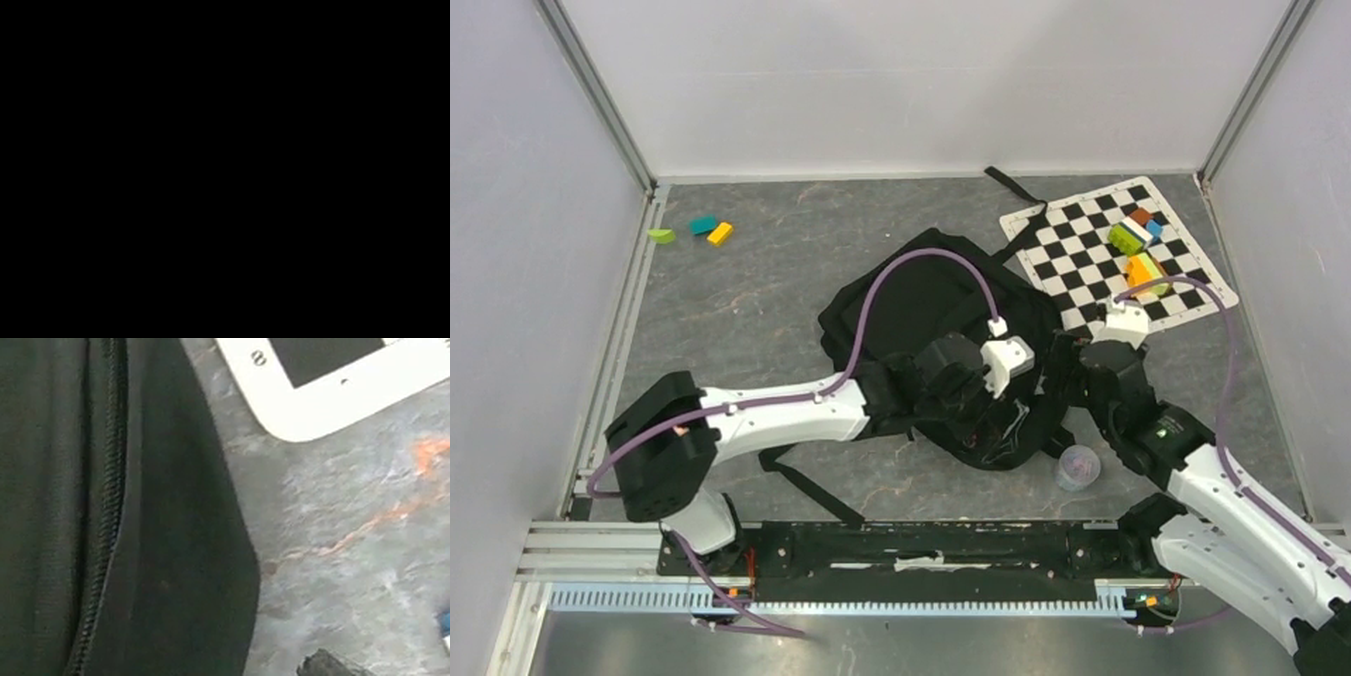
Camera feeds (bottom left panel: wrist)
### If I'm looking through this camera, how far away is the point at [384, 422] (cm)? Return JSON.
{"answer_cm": 27.3}

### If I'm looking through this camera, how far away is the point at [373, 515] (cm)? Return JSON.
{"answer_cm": 26.6}

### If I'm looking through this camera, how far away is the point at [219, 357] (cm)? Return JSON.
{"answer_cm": 28.2}

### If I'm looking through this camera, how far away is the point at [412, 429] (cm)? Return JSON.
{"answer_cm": 27.2}

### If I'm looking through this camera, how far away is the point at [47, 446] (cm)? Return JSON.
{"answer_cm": 22.1}

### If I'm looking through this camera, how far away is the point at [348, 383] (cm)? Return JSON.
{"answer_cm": 27.6}

